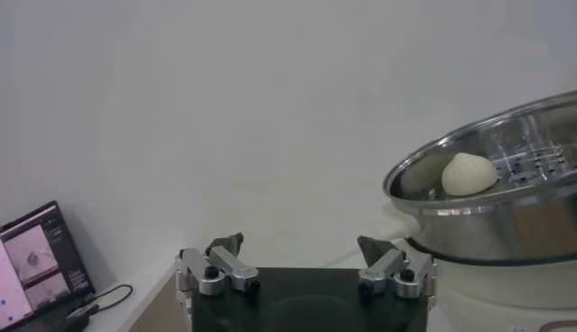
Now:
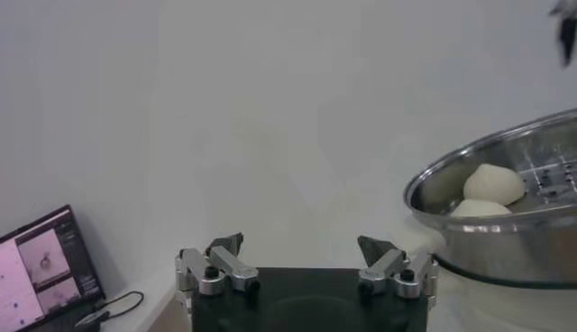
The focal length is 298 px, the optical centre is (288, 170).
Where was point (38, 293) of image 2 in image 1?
[26, 289]
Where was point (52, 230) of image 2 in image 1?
[39, 226]
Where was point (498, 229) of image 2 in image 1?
[469, 212]
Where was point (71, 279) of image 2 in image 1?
[59, 274]
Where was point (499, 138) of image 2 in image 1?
[474, 128]
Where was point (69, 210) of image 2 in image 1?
[56, 206]
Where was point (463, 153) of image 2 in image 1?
[441, 143]
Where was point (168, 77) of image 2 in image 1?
[153, 71]
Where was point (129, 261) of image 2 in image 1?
[118, 255]
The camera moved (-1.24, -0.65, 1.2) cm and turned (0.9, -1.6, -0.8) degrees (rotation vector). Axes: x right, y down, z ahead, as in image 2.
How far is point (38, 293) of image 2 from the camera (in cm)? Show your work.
In image 1: (26, 289)
Lens distortion: small
Corrected for the turn = (26, 289) rotated by (-0.9, 1.6, 0.8) degrees = (37, 288)
Disparity in y = 288 - 293 = -5 px, too small to triangulate
Depth by eye ≈ 75.2 cm
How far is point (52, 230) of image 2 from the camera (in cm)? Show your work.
In image 1: (39, 226)
Lens distortion: small
Corrected for the turn = (39, 226) rotated by (-0.9, 1.6, 0.8) degrees = (51, 226)
Disparity in y = 226 - 230 = -4 px, too small to triangulate
Depth by eye ≈ 74.2 cm
